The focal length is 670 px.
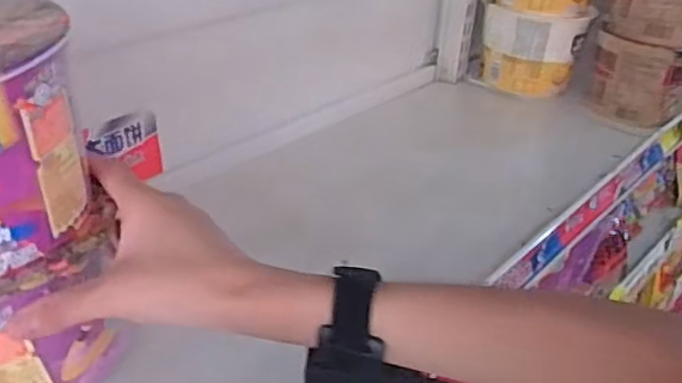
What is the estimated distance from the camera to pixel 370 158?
69.6 centimetres

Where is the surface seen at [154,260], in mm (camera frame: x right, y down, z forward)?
(-96, 36, 349)

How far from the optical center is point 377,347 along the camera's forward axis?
34.5 cm

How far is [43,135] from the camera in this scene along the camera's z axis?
32.8cm

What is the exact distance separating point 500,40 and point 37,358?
2.180 ft

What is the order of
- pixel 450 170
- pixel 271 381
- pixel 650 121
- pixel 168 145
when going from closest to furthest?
1. pixel 271 381
2. pixel 168 145
3. pixel 450 170
4. pixel 650 121

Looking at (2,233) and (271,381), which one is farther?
(271,381)

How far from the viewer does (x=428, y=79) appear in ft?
2.984

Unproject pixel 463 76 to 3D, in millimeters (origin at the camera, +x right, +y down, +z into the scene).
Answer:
(169, -158, 924)

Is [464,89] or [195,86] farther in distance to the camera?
[464,89]

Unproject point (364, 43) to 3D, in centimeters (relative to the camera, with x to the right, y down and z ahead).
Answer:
(2.8, -17.5, 79.9)

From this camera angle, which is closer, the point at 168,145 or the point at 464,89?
the point at 168,145

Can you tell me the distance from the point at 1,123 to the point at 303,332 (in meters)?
0.175

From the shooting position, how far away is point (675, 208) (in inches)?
43.23

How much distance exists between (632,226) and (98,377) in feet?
2.787

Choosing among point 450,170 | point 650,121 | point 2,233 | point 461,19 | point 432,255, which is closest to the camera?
point 2,233

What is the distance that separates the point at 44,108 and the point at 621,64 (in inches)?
26.45

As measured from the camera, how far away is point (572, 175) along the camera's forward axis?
0.689 m

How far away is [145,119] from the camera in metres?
0.597

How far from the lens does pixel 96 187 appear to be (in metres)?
0.401

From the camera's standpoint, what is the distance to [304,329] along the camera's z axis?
34.9 cm

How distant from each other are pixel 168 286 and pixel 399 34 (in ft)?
1.877

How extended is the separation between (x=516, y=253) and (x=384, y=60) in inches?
14.35
